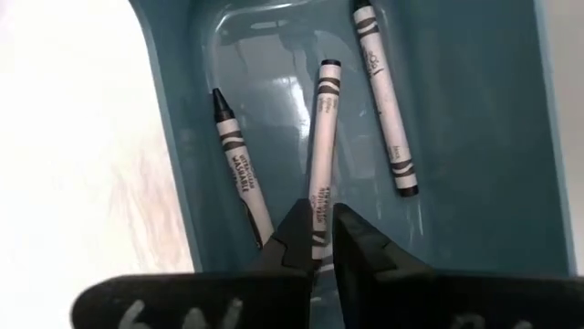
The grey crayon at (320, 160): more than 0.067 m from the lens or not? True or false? true
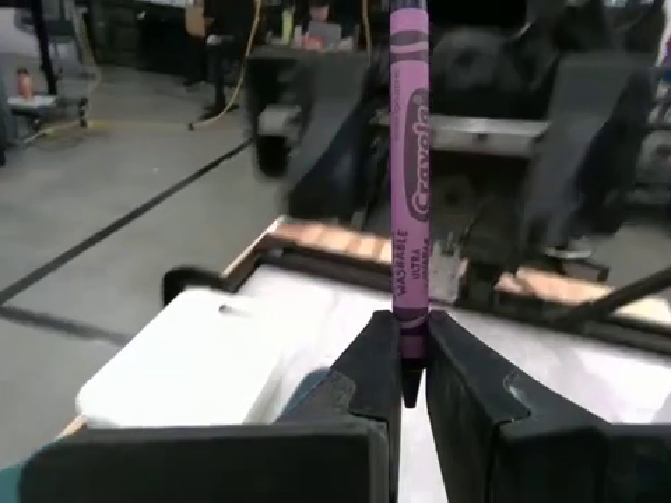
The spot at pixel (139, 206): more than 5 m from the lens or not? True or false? false
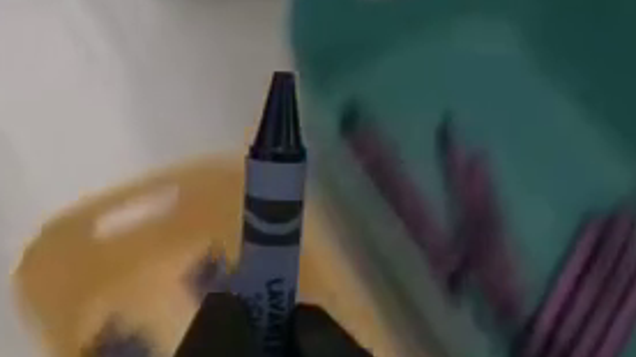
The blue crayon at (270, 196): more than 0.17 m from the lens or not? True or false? false
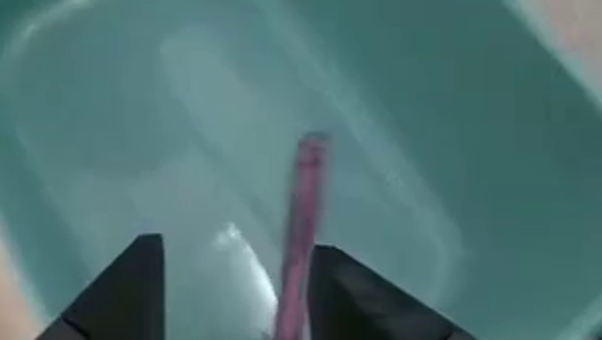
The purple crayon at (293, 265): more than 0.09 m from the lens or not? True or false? true
